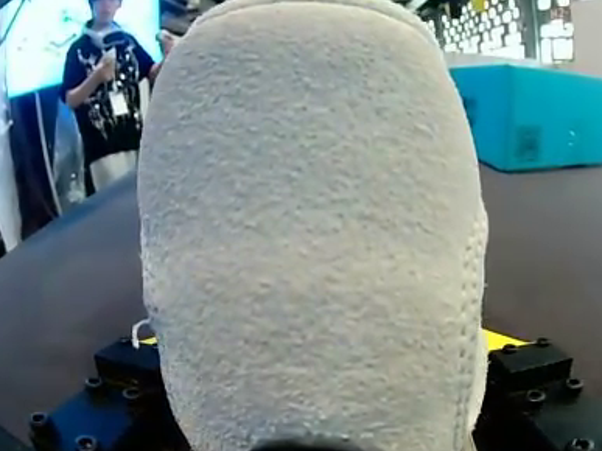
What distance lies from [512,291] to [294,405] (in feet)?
0.54

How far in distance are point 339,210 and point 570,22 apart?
20.100 ft

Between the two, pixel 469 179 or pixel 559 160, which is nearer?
pixel 469 179

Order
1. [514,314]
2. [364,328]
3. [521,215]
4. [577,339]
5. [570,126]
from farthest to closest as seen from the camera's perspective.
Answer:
1. [570,126]
2. [521,215]
3. [514,314]
4. [577,339]
5. [364,328]

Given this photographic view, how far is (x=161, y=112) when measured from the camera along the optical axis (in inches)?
2.17

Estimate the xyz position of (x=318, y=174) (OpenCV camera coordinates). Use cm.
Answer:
(0.3, -0.8, 5.0)

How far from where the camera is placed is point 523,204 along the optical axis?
264 millimetres

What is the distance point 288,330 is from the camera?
0.05m

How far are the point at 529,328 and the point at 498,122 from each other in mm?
322

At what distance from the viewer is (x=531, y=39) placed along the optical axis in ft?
13.35

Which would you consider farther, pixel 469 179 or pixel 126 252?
pixel 126 252

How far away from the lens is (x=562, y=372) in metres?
0.06

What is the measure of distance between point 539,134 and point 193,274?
44.8 centimetres

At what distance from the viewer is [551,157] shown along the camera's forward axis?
0.34 metres

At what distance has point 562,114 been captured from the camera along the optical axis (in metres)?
0.32

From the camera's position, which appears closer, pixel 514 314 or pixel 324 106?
pixel 324 106

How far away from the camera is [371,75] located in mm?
49

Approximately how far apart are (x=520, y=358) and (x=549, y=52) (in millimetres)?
6294

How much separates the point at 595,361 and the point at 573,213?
19.4 cm

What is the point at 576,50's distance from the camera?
322.2 cm

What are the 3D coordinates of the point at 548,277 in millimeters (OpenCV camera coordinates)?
(152, 36, 160)

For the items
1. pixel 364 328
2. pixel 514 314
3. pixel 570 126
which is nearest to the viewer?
pixel 364 328

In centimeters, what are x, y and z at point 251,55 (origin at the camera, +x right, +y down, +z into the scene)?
(-0.9, -2.9, 5.0)
